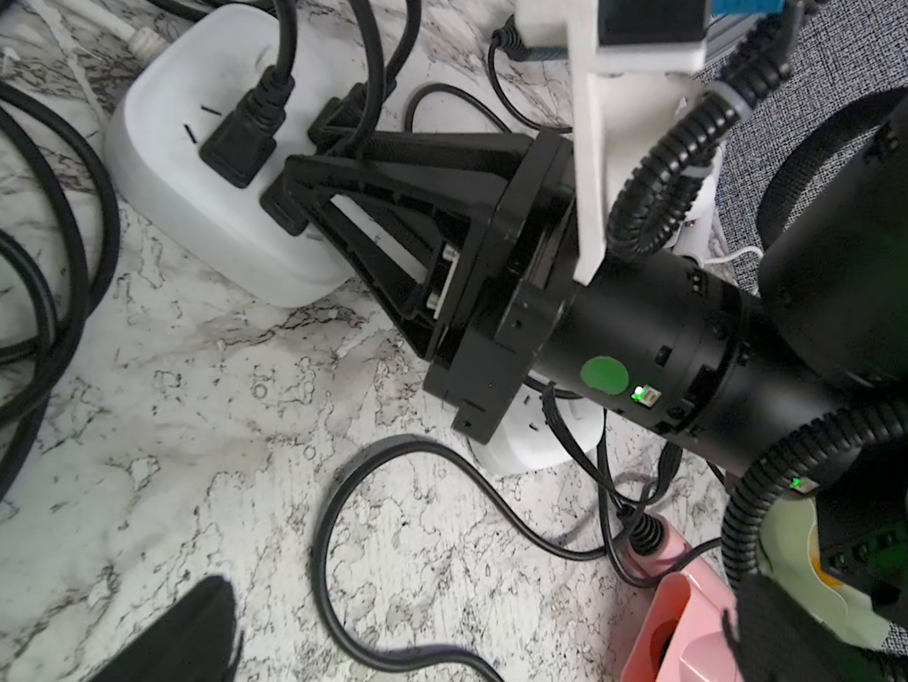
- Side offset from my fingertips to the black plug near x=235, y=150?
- left: 3.0 inches
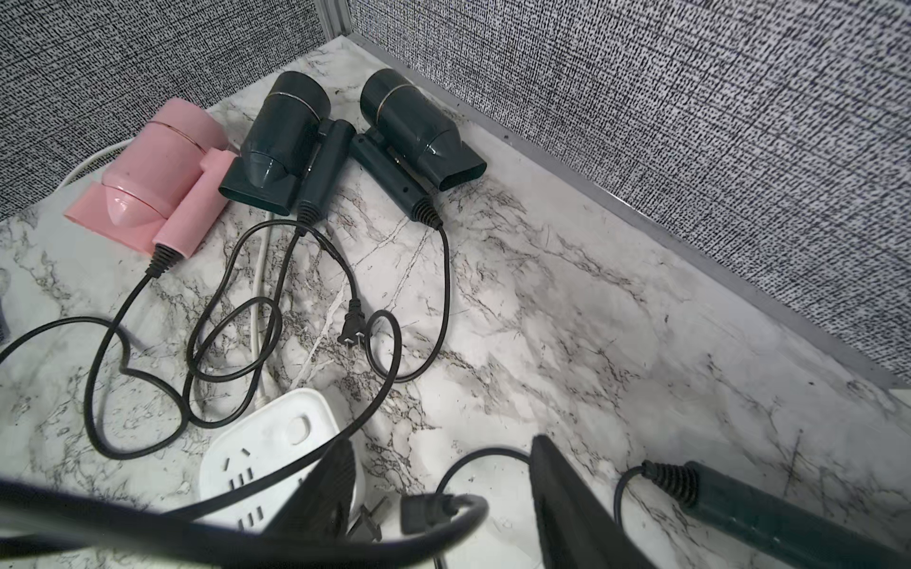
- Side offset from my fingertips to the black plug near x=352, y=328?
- left: 3.4 inches
